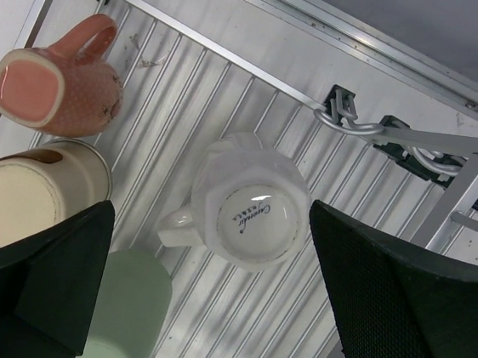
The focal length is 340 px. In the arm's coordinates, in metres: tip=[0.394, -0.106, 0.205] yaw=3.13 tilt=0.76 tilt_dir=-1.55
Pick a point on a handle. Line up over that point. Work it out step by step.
Handle: at (99, 26)
Where the gripper would land: (212, 185)
Gap right in the image: about -0.080 m
Gap up in the image: about 0.100 m
Image right, in the arm's axes = (cos(yaw), sin(yaw)) = (cos(3.13), sin(3.13)) = (-1.000, 0.012)
Image up, in the arm's axes = (-sin(yaw), cos(yaw)) = (-0.012, -1.000)
Move = gap right * image right + gap up * image up = -0.080 * (-1.000, 0.012) + 0.100 * (-0.012, -1.000) = (0.079, -0.101) m
Target = tip + move = (0.394, -0.106) + (0.079, -0.101) = (0.473, -0.207) m
Distance to move = sqrt(0.079^2 + (-0.101)^2) = 0.128 m
Already lined up (within 0.02 m)? 0.128 >= 0.02, so no
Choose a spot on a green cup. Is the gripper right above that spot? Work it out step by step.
Green cup: at (134, 292)
Where the gripper would land: (212, 185)
Gap right in the image: about -0.061 m
Gap up in the image: about -0.095 m
Image right, in the arm's axes = (cos(yaw), sin(yaw)) = (cos(3.13), sin(3.13)) = (-1.000, 0.012)
Image up, in the arm's axes = (-sin(yaw), cos(yaw)) = (-0.012, -1.000)
Move = gap right * image right + gap up * image up = -0.061 * (-1.000, 0.012) + (-0.095) * (-0.012, -1.000) = (0.062, 0.094) m
Target = tip + move = (0.394, -0.106) + (0.062, 0.094) = (0.456, -0.012) m
Distance to move = sqrt(0.062^2 + 0.094^2) = 0.113 m
Lined up (within 0.02 m)? 0.113 >= 0.02, so no
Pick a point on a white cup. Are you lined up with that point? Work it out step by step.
White cup: at (246, 212)
Where the gripper would land: (212, 185)
Gap right in the image: about 0.019 m
Gap up in the image: about -0.014 m
Image right, in the arm's axes = (cos(yaw), sin(yaw)) = (cos(3.13), sin(3.13)) = (-1.000, 0.012)
Image up, in the arm's axes = (-sin(yaw), cos(yaw)) = (-0.012, -1.000)
Move = gap right * image right + gap up * image up = 0.019 * (-1.000, 0.012) + (-0.014) * (-0.012, -1.000) = (-0.019, 0.014) m
Target = tip + move = (0.394, -0.106) + (-0.019, 0.014) = (0.375, -0.092) m
Distance to move = sqrt((-0.019)^2 + 0.014^2) = 0.024 m
Lined up (within 0.02 m)? 0.024 >= 0.02, so no
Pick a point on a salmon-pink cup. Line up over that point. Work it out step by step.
Salmon-pink cup: at (59, 88)
Where the gripper would land: (212, 185)
Gap right in the image: about -0.093 m
Gap up in the image: about 0.055 m
Image right, in the arm's axes = (cos(yaw), sin(yaw)) = (cos(3.13), sin(3.13)) = (-1.000, 0.012)
Image up, in the arm's axes = (-sin(yaw), cos(yaw)) = (-0.012, -1.000)
Move = gap right * image right + gap up * image up = -0.093 * (-1.000, 0.012) + 0.055 * (-0.012, -1.000) = (0.092, -0.056) m
Target = tip + move = (0.394, -0.106) + (0.092, -0.056) = (0.486, -0.162) m
Distance to move = sqrt(0.092^2 + (-0.056)^2) = 0.108 m
Already lined up (within 0.02 m)? 0.108 >= 0.02, so no
